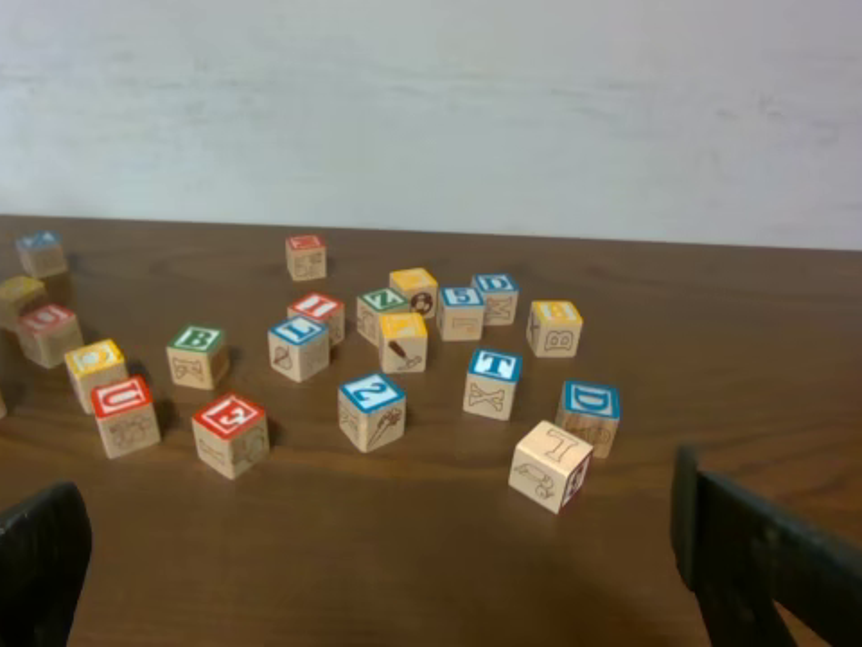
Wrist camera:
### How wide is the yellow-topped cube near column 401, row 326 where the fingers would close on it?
about 1.2 inches

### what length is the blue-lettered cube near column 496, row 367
about 1.6 inches

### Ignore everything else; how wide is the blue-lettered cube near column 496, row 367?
about 1.1 inches

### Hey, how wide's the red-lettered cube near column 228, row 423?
about 1.8 inches

